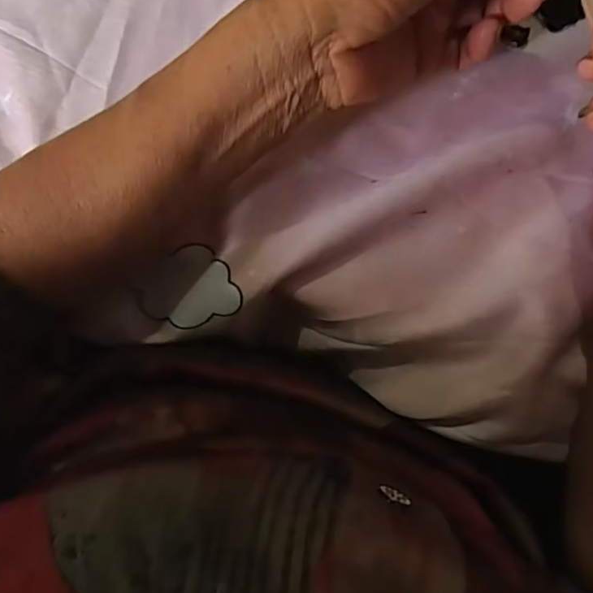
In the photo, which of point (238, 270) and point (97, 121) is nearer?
point (97, 121)

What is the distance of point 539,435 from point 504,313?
0.224 feet

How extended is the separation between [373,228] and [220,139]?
93 millimetres

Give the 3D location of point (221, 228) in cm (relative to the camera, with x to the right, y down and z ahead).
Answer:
(-3.9, -3.6, 28.9)

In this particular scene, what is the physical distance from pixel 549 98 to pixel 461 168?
68 mm

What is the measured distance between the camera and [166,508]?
16.4 centimetres

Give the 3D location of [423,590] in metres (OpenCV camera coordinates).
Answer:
(0.037, 0.087, 0.172)

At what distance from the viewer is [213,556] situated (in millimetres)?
165

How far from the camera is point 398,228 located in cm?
29.6

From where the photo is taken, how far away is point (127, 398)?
0.830 feet

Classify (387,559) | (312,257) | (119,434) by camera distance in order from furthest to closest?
1. (312,257)
2. (119,434)
3. (387,559)

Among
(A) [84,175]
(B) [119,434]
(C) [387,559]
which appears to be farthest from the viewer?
(B) [119,434]

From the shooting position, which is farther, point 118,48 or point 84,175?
point 118,48

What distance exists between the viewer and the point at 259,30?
0.215 m

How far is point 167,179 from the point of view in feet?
0.770

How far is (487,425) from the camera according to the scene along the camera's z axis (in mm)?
305

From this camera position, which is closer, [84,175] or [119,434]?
[84,175]

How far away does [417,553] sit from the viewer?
175 mm

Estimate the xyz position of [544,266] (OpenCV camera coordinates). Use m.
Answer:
(0.124, -0.015, 0.288)

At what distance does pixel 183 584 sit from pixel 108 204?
147 mm

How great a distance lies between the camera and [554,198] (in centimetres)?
29.8

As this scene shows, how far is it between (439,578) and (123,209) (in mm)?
179

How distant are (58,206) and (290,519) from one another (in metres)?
0.153
